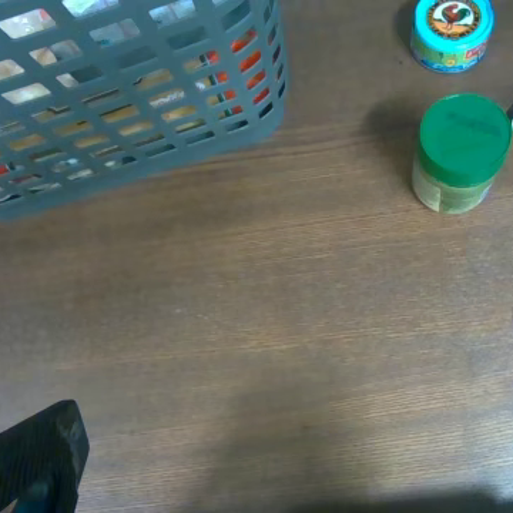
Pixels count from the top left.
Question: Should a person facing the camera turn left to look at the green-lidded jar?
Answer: Yes

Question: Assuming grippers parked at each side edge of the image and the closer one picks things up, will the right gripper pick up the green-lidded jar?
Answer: Yes

